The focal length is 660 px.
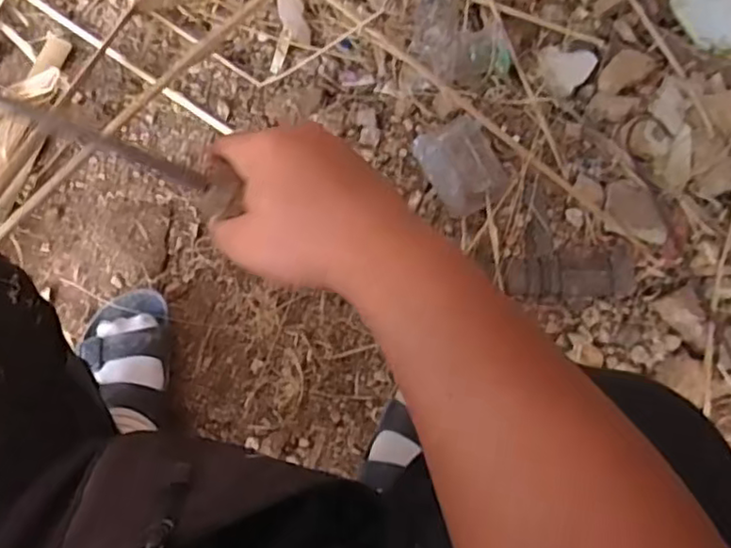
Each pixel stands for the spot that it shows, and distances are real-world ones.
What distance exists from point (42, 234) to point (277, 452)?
0.391m

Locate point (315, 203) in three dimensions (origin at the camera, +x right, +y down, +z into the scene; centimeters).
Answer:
(-2.5, -3.4, 31.8)

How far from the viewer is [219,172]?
35.3cm

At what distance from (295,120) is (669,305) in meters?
0.517

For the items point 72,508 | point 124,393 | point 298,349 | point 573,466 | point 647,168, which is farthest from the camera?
point 647,168

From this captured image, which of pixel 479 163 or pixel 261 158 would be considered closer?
pixel 261 158

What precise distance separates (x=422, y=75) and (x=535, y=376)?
2.186ft

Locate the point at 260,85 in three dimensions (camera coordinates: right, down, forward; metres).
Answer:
(-0.144, -0.258, 0.879)

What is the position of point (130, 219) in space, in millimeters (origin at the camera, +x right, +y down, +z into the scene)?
(-294, -68, 795)

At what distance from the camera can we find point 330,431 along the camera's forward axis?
0.769 metres

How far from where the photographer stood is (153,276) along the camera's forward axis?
2.576 feet

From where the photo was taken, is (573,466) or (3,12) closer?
(573,466)

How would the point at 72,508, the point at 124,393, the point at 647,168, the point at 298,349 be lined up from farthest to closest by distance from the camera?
the point at 647,168
the point at 298,349
the point at 124,393
the point at 72,508

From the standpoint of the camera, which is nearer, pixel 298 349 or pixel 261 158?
pixel 261 158

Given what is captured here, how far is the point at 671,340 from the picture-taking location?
0.827m

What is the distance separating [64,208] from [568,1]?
743mm

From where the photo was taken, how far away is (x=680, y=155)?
90.0cm

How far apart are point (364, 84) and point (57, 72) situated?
15.81 inches

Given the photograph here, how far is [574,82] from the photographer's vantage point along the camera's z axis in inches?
35.82

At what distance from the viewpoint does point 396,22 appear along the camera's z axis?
914 millimetres

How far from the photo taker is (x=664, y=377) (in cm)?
81.5

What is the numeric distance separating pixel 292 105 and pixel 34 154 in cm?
33.9

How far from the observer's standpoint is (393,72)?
2.950 ft
